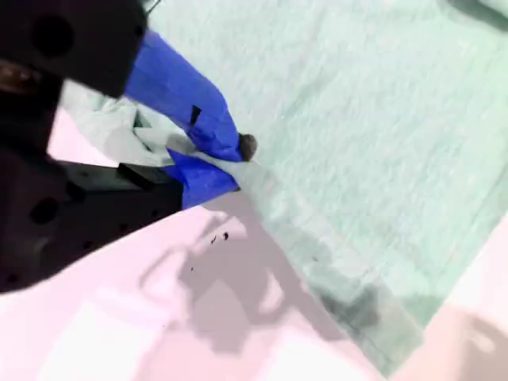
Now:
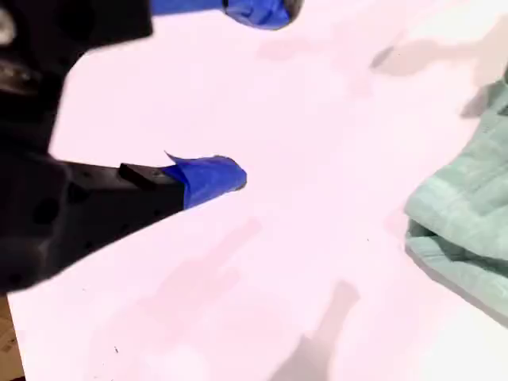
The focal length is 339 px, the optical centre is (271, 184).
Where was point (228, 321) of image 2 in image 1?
out of view
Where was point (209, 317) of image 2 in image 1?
out of view
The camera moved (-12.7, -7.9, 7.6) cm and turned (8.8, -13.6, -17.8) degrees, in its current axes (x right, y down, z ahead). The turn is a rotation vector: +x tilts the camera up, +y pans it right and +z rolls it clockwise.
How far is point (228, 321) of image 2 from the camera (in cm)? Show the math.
In image 1: out of view, so can't triangulate
Depth ≈ 20.7 cm
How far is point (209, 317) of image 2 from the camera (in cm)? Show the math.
In image 1: out of view, so can't triangulate
Depth ≈ 21.6 cm
